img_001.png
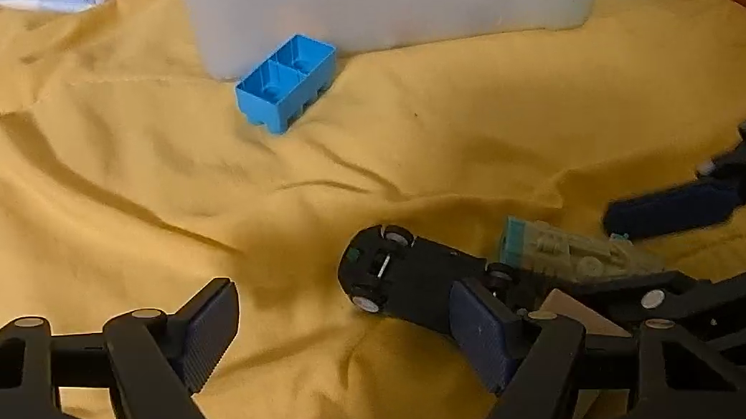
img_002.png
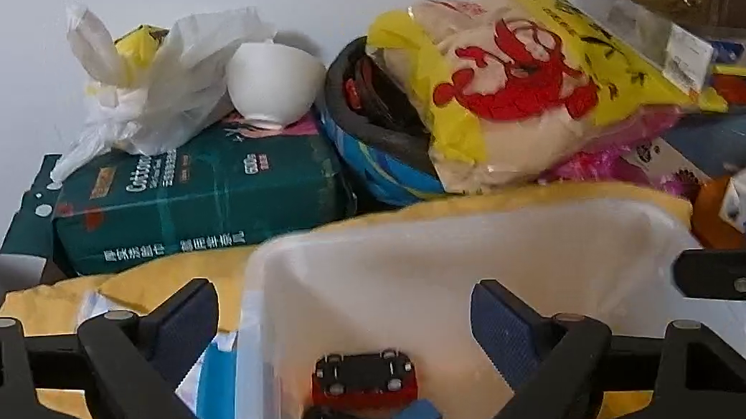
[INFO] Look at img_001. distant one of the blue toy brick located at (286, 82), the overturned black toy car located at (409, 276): the blue toy brick
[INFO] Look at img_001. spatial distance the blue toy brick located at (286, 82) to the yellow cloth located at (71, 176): 109 mm
